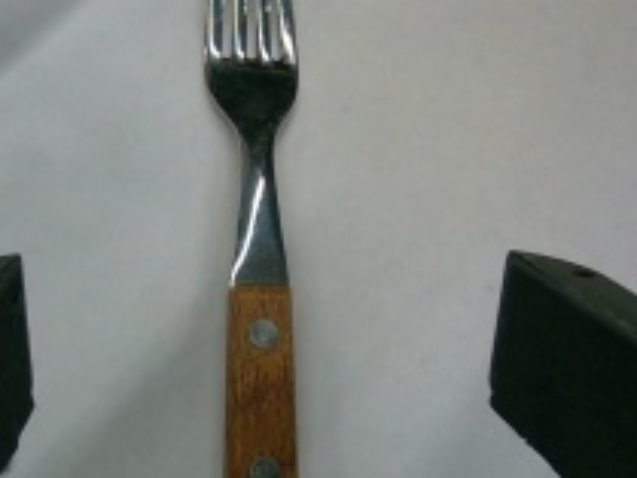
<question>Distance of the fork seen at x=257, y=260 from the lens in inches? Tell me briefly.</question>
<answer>I'd say 5.8 inches.</answer>
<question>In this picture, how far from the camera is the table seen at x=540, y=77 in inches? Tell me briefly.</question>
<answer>About 7.5 inches from the camera.</answer>
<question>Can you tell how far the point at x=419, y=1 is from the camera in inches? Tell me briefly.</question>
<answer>That's 7.6 inches.</answer>
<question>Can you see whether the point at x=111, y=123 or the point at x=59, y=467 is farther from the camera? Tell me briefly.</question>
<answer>I think the point at x=111, y=123.</answer>
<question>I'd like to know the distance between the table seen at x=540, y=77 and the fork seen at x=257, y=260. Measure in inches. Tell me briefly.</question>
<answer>Roughly 3.9 inches.</answer>
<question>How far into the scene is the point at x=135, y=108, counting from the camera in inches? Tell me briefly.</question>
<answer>About 6.4 inches.</answer>
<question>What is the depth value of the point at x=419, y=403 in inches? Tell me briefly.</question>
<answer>Roughly 5.9 inches.</answer>
